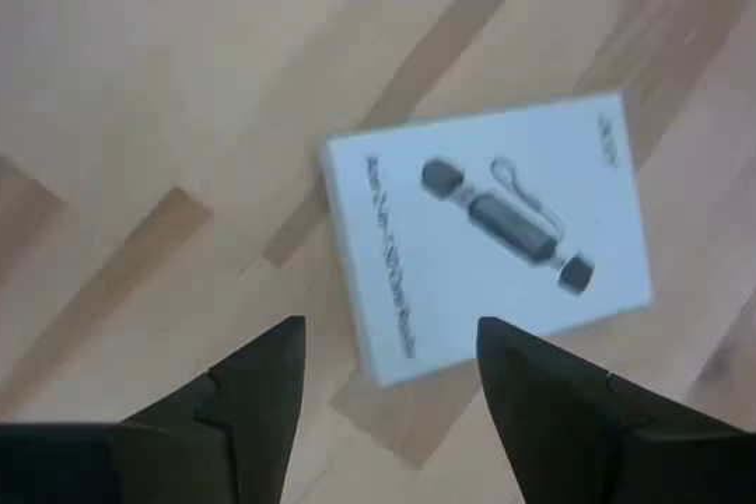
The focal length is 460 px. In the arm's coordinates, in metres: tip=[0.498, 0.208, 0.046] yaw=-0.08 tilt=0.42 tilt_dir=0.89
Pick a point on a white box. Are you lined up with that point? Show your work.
White box: at (489, 230)
Where the gripper would land: (350, 306)
Offset right in the image ≈ 0.048 m
Offset up in the image ≈ 0.026 m
Image right, in the arm's axes = (cos(yaw), sin(yaw)) = (cos(-0.08), sin(-0.08)) = (0.997, -0.080)
Image up, in the arm's axes = (-sin(yaw), cos(yaw)) = (0.080, 0.997)
Move = offset right × image right + offset up × image up = 0.048 × (0.997, -0.080) + 0.026 × (0.080, 0.997) = (0.050, 0.022) m
New position = tip + move = (0.498, 0.208) + (0.050, 0.022) = (0.548, 0.230) m
Length of the move = √(0.050² + 0.022²) = 0.055 m
Lined up (within 0.02 m)? 0.055 ≥ 0.02, so no
